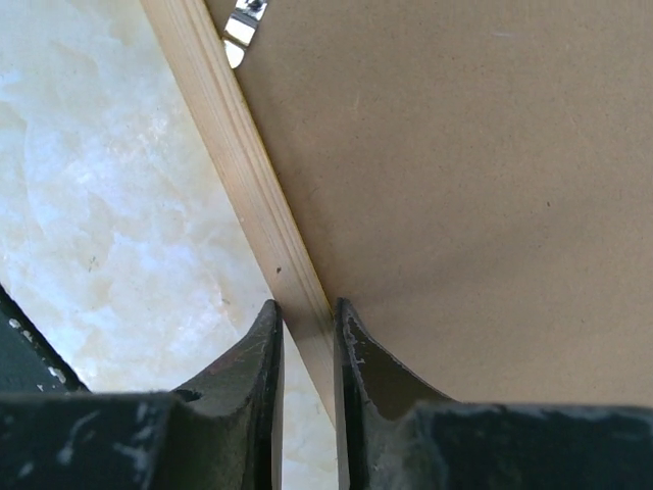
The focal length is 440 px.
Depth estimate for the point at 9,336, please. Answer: 15 cm
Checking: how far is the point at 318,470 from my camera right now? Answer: 19 cm
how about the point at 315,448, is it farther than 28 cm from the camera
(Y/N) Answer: N
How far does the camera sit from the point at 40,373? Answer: 16 cm
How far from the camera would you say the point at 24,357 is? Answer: 16 cm
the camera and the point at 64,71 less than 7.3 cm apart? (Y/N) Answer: N
